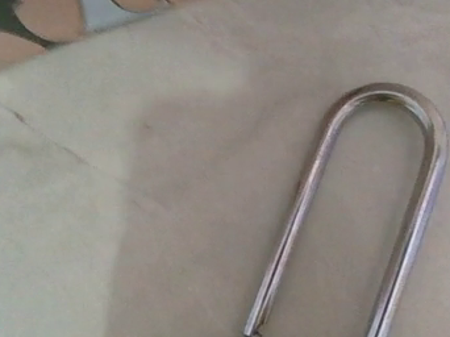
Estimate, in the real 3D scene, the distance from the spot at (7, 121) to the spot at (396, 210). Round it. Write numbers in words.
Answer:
three inches
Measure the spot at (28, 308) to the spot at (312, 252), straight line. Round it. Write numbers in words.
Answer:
two inches
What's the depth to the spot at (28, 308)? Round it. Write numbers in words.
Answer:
four inches
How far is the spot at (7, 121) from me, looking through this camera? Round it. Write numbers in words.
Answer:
four inches
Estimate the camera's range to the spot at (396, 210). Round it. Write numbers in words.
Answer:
four inches
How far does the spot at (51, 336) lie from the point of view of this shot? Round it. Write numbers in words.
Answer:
four inches
